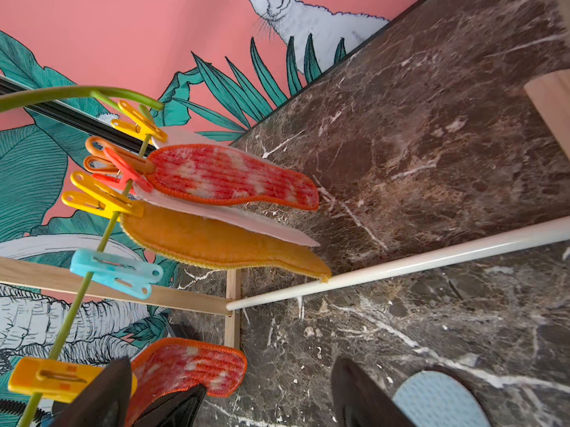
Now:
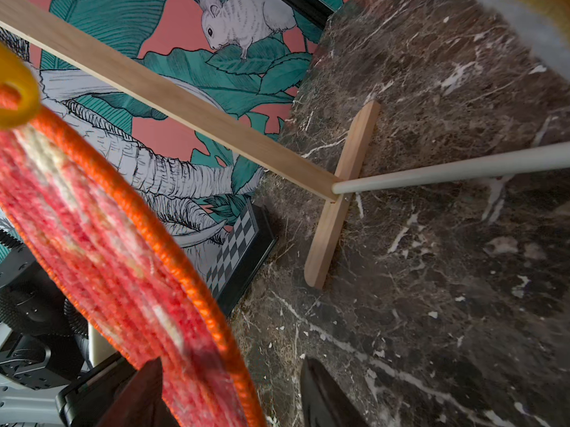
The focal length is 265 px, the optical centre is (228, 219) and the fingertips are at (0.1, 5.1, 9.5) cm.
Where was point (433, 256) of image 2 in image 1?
[287, 343]
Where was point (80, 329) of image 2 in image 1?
out of view
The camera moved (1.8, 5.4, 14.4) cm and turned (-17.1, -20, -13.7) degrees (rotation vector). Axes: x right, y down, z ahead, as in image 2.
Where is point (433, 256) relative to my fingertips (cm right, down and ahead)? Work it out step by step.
Match in image 1: (287, 343)
Lens distortion: small
Without the rotation = (287, 343) rotated by (17.1, 20, 13.7) degrees = (360, 287)
Disparity in x = 360 − 433 = -73 px
Pixels from centre = 360 − 228 = 132 px
Depth = (focal length × move right − pixels from centre × move ahead) / disparity = (265 × 1.8 − 132 × 14.4) / (-73) = (477 − 1900.8) / (-73) = -1423.8 / (-73) = 19.5 cm
Right of the camera ≈ 15.2 cm
Down from the camera ≈ 2.5 cm
From the fingertips = (right, down, depth) − fingertips = (15.2, 2.5, 19.5) − (0.1, 5.1, 9.5) = (15.1, -2.6, 10.0) cm
Would closing now pinch that exact spot? no
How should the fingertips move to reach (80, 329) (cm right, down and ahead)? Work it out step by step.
Match in image 1: out of view, so can't triangulate
Depth by eye ≈ 21.4 cm
Right of the camera ≈ -12.0 cm
Down from the camera ≈ 8.3 cm
From the fingertips = (right, down, depth) − fingertips = (-12.0, 8.3, 21.4) − (0.1, 5.1, 9.5) = (-12.1, 3.2, 11.9) cm
Would closing now pinch that exact spot? no
